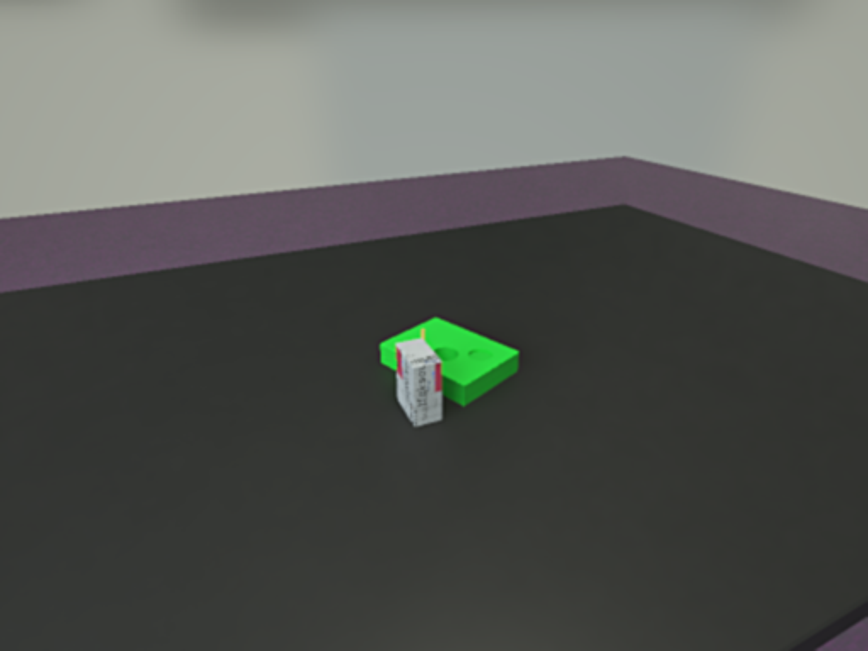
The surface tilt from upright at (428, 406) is 0°.
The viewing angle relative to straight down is 63°.
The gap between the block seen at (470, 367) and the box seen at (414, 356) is 0.014 m.
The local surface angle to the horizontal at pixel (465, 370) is 0°.
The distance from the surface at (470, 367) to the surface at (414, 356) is 0.090 m.
